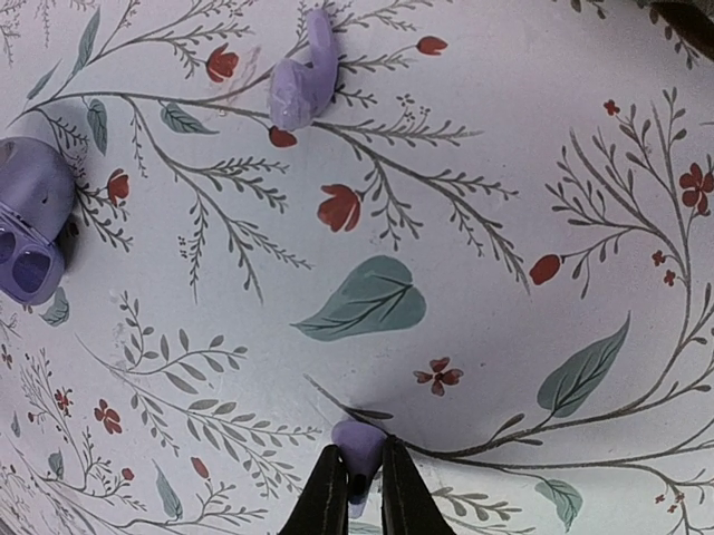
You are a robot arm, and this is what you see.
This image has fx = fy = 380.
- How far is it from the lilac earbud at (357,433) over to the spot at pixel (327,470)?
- 20mm
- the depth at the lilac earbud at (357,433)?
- 95mm
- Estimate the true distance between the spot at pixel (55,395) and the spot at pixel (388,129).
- 184mm
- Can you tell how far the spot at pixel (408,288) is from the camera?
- 92mm
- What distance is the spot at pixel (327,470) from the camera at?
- 76mm
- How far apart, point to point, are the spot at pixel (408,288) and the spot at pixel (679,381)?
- 86mm
